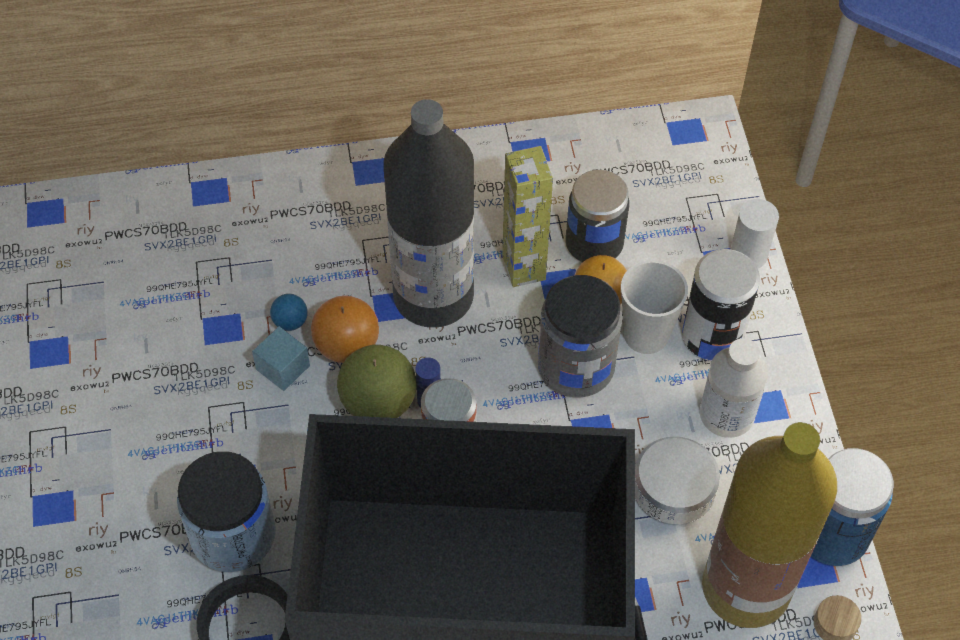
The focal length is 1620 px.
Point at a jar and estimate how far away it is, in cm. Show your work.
Pixel: (597, 215)
Opposite edges: (594, 255), (601, 170)
Size in pixels = √((601 - 594)² + (255 - 170)²) = 85 px
True size ≈ 9.3 cm
Depth = focal length · true size / size in pixels = 1620 · 9.3 / 85 = 177.2 cm
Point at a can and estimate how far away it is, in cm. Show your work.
Pixel: (720, 302)
Opposite edges: (689, 297), (751, 312)
Size in pixels = √((751 - 689)² + (312 - 297)²) = 64 px
True size ≈ 6.4 cm
Depth = focal length · true size / size in pixels = 1620 · 6.4 / 64 = 162.0 cm
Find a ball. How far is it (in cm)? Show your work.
Pixel: (288, 312)
Opposite edges: (270, 312), (307, 312)
Size in pixels = 307 - 270 = 37 px
True size ≈ 3.9 cm
Depth = focal length · true size / size in pixels = 1620 · 3.9 / 37 = 170.8 cm
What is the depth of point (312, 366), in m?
1.718
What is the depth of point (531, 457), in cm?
153.0
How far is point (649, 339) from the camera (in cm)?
169.5
